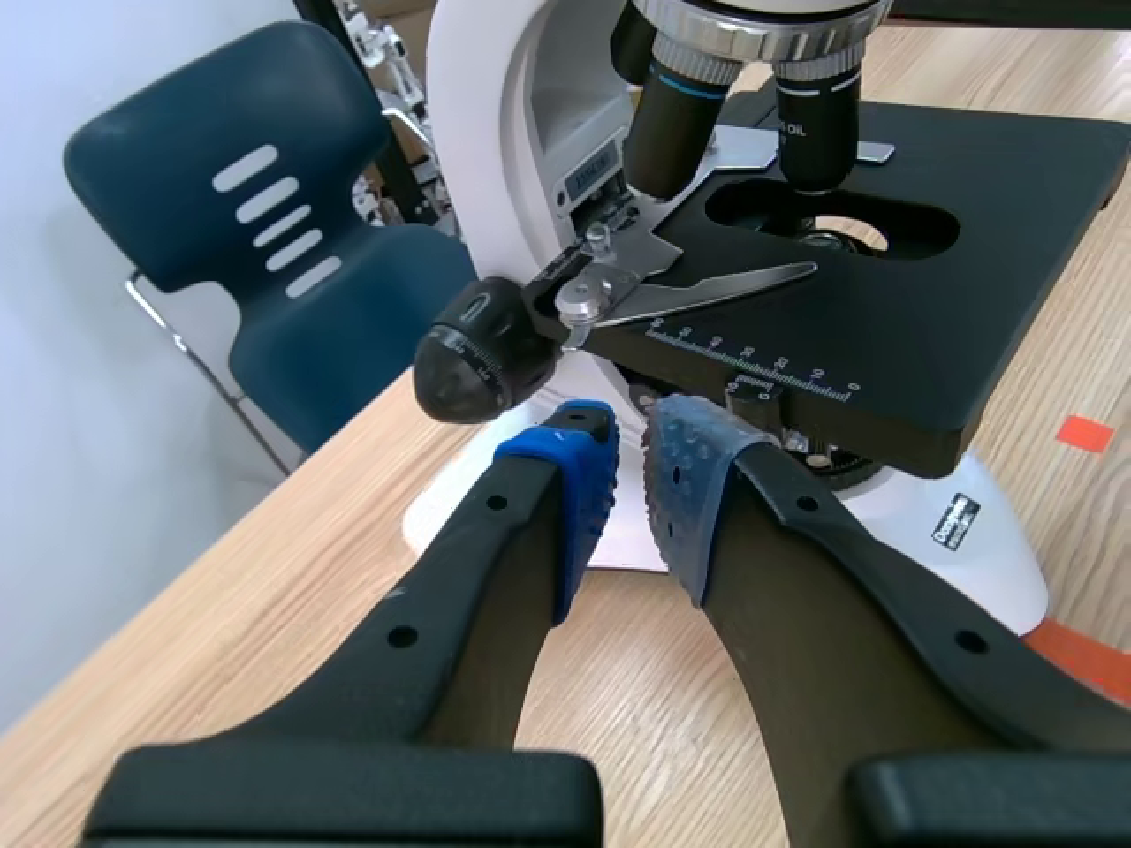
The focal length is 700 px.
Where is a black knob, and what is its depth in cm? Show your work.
Position in the image: (481, 361)
Edge pixels: (439, 317), (523, 400)
Apparent size = sqrt((523 - 439)**2 + (400 - 317)**2) = 118 px
Actual size ~ 4.9 cm
Depth = focal length * actual size / apparent size = 700 * 4.9 / 118 = 29.1 cm
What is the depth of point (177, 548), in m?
1.206
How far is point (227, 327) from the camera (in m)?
1.155
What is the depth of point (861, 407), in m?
0.164
